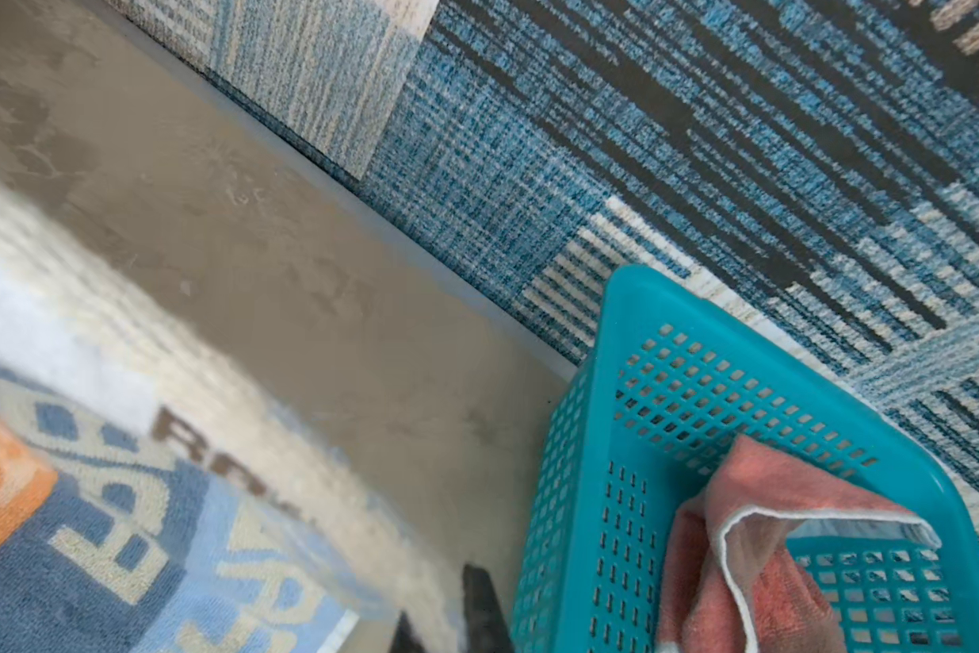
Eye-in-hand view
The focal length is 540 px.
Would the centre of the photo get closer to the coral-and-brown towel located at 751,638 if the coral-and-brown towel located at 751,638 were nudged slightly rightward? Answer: no
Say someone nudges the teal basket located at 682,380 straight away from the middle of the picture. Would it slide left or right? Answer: right
